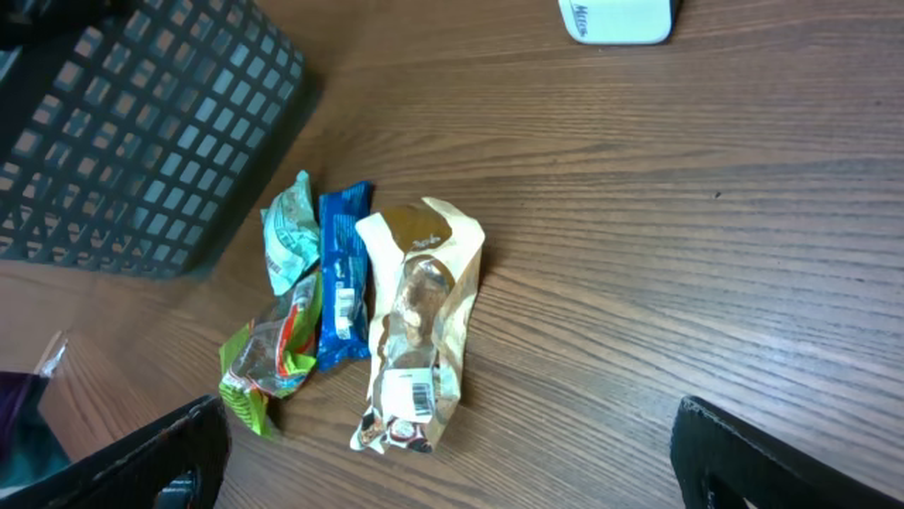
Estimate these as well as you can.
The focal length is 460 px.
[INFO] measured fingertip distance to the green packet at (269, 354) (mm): 374
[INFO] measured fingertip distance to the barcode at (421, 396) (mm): 246
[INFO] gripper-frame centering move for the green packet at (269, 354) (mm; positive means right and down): (-168, 192)
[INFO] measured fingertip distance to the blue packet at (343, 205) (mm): 395
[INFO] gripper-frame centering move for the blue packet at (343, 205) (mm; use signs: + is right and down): (-108, 80)
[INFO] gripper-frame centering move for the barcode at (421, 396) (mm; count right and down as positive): (-20, 161)
